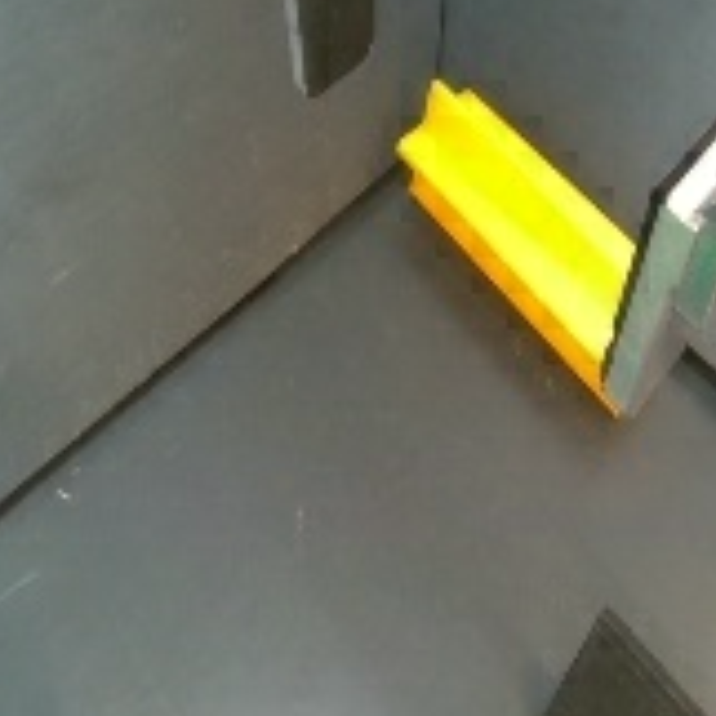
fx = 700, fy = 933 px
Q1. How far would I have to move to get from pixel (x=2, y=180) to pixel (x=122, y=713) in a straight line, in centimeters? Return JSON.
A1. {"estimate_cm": 17.3}

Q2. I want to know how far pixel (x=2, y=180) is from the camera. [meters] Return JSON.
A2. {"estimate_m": 0.307}

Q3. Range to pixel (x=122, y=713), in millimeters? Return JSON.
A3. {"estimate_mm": 280}

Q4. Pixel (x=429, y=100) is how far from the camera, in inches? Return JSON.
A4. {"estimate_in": 14.2}

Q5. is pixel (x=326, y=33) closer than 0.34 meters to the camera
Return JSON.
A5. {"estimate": true}

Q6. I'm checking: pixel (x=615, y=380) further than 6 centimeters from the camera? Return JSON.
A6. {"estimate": true}

